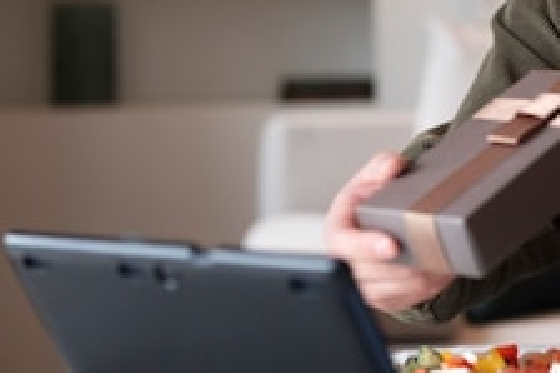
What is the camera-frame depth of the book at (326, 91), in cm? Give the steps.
Opposite edges: (277, 90), (374, 89)
Real size across the line of sight ≈ 24.5 cm
Size in the image = √((374 - 277)² + (90 - 89)²) = 97 px
Focal length ≈ 2350 px
Depth = focal length · real size / size in the image = 2350 · 24.5 / 97 = 593.6 cm
